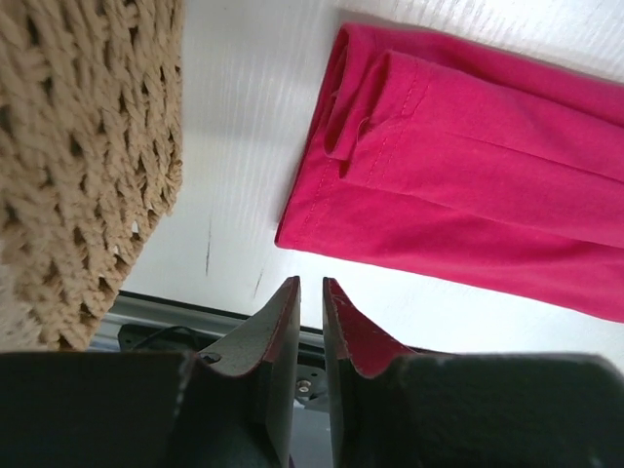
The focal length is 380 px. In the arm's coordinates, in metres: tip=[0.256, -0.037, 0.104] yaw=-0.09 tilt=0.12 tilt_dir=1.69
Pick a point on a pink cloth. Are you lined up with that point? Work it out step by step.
Pink cloth: pixel (464, 161)
Going straight down, the gripper lands at: (315, 168)
Error right in the image ~ 0.073 m
Error up in the image ~ 0.015 m
Image right, in the arm's axes = (cos(yaw), sin(yaw)) = (cos(-0.09), sin(-0.09)) = (0.996, -0.090)
Image up, in the arm's axes = (-sin(yaw), cos(yaw)) = (0.090, 0.996)
Move = error right * image right + error up * image up = 0.073 * (0.996, -0.090) + 0.015 * (0.090, 0.996) = (0.074, 0.008) m
New position = tip + move = (0.256, -0.037) + (0.074, 0.008) = (0.330, -0.029) m
Distance to move = sqrt(0.074**2 + 0.008**2) = 0.074 m
Lined up (within 0.02 m)? 0.074 >= 0.02, so no
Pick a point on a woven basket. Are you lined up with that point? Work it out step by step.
Woven basket: pixel (92, 82)
Going straight down, the gripper lands at: (315, 168)
Error right in the image ~ -0.064 m
Error up in the image ~ 0.073 m
Image right, in the arm's axes = (cos(yaw), sin(yaw)) = (cos(-0.09), sin(-0.09)) = (0.996, -0.090)
Image up, in the arm's axes = (-sin(yaw), cos(yaw)) = (0.090, 0.996)
Move = error right * image right + error up * image up = -0.064 * (0.996, -0.090) + 0.073 * (0.090, 0.996) = (-0.057, 0.078) m
New position = tip + move = (0.256, -0.037) + (-0.057, 0.078) = (0.199, 0.041) m
Distance to move = sqrt((-0.057)**2 + 0.078**2) = 0.097 m
Lined up (within 0.02 m)? 0.097 >= 0.02, so no
